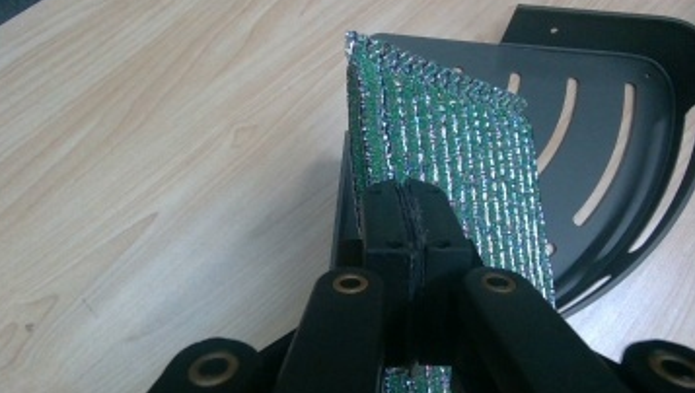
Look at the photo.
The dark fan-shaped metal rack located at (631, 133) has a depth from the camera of 281 mm.
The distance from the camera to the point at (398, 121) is 135 mm.
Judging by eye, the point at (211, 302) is 251 mm from the camera.
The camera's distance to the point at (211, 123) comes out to 290 mm.
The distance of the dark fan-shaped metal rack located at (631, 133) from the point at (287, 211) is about 238 mm.
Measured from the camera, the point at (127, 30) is 316 mm away.
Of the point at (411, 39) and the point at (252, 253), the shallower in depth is the point at (252, 253).
